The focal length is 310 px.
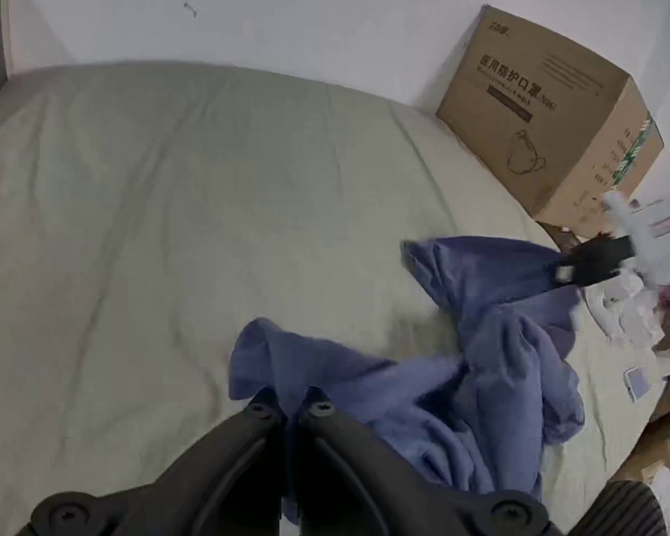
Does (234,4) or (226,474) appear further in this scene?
(234,4)

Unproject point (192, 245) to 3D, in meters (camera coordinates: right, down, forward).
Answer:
(-0.153, -0.024, 0.311)

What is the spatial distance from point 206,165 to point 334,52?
705 millimetres

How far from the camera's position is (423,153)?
0.72 metres

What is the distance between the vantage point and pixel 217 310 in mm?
276

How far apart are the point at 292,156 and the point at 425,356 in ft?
1.22

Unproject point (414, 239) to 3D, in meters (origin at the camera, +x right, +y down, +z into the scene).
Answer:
(0.119, -0.042, 0.460)

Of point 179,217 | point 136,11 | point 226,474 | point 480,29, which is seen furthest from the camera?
point 480,29

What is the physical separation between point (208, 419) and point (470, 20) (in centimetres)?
130.9

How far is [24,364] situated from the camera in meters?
0.17

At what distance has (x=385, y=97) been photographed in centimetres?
100.3

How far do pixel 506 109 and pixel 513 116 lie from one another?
0.124 feet

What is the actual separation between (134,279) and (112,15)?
0.85 metres

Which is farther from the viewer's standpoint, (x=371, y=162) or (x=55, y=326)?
(x=371, y=162)

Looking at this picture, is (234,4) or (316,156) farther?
(234,4)

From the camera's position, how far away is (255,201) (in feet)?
1.29

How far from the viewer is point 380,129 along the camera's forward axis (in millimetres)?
735

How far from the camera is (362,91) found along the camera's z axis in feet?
3.16

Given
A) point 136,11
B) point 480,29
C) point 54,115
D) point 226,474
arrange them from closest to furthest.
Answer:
point 226,474, point 54,115, point 136,11, point 480,29

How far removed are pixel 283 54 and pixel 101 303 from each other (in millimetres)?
885

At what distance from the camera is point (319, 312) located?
316 mm

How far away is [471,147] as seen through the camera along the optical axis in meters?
0.97

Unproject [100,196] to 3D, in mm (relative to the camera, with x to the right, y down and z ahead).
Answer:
(-288, -90, 306)
